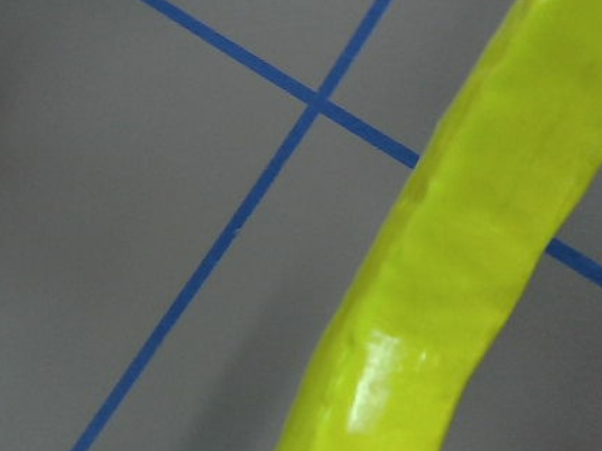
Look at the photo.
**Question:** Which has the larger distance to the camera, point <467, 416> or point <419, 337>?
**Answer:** point <467, 416>

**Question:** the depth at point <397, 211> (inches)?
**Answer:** 6.4

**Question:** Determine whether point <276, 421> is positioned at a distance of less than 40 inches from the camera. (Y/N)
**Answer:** Y

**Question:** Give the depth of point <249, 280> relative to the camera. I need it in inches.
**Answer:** 17.2

